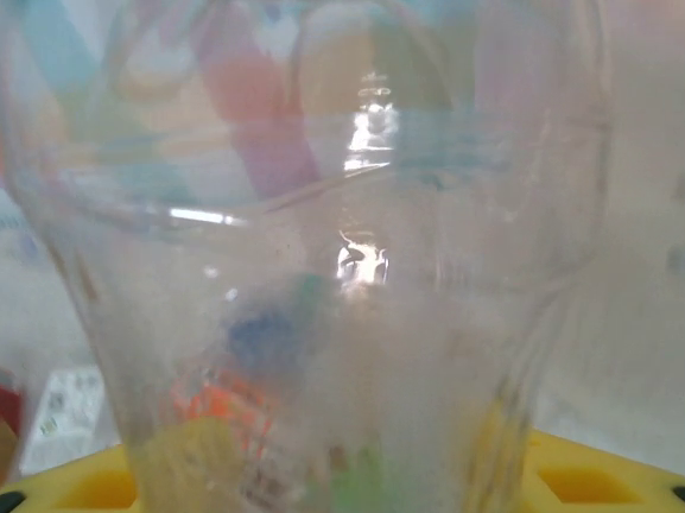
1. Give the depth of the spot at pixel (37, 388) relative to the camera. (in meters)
Depth: 0.475 m.
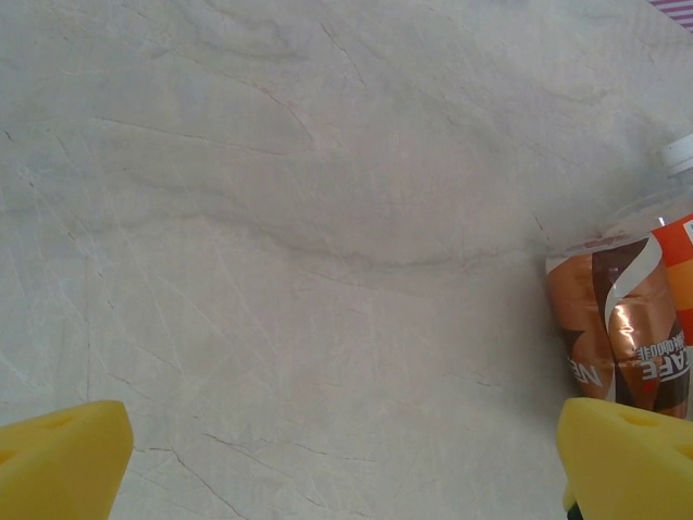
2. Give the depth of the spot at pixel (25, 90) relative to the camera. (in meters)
Depth: 0.215 m.
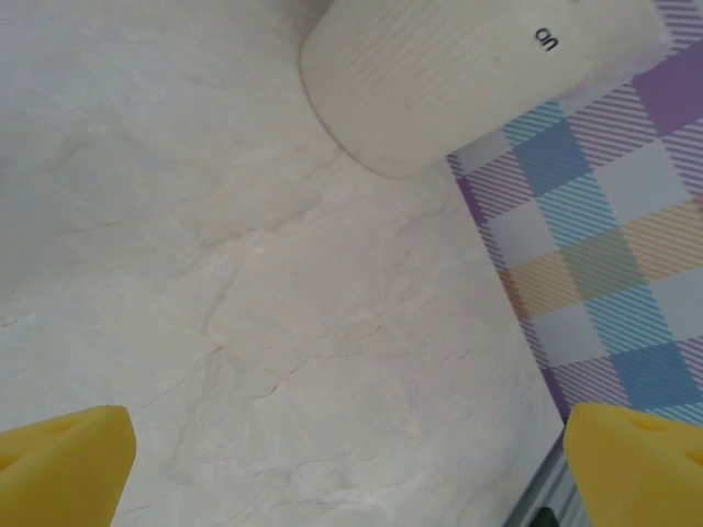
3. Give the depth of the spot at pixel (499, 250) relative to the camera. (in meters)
Depth: 0.728 m.
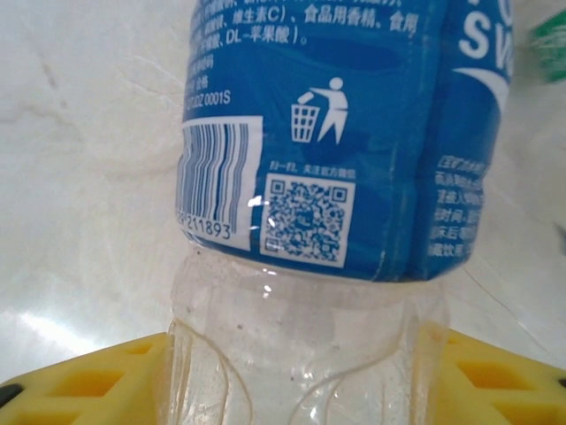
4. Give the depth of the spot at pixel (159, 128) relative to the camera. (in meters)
Depth: 0.131 m.
